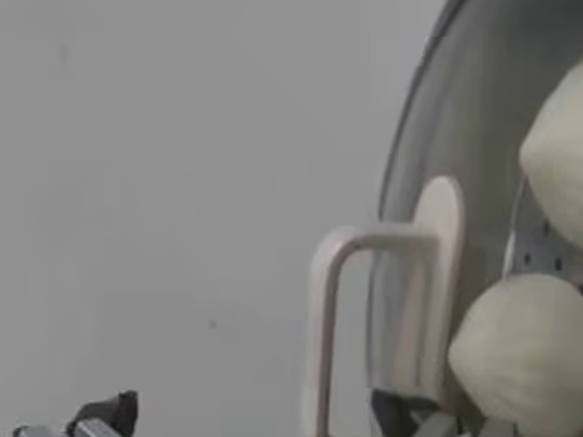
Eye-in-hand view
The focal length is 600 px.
With the point at (552,408) as zero, what's the depth of the point at (304,357) in millimetres? Format: JSON
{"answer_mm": 250}
depth from camera for the point at (203,286)
[millimetres] Format: JSON
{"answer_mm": 504}
From the point at (13,145), how far is the point at (552,408) in millimetres? Format: JSON
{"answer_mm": 430}
How far into the scene is the point at (357,191), counting from the camera in millimetres? Format: JSON
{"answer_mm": 516}
Compute the depth of the point at (13,145) in camera coordinates. [millimetres] Format: JSON
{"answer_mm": 484}
For this image, determine the depth of the point at (499,223). [millimetres] Format: JSON
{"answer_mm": 336}
